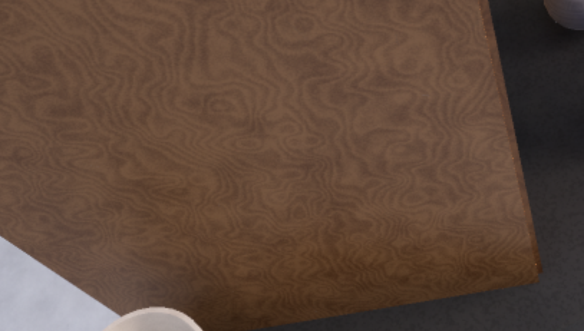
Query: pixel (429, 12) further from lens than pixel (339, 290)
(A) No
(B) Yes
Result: A
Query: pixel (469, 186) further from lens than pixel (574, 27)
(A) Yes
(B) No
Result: B
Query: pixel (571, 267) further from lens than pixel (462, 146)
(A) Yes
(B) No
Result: A
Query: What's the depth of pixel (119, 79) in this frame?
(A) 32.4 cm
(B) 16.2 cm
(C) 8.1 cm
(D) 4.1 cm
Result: A
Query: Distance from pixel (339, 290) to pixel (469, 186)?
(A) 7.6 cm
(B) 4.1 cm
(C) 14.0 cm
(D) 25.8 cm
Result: C
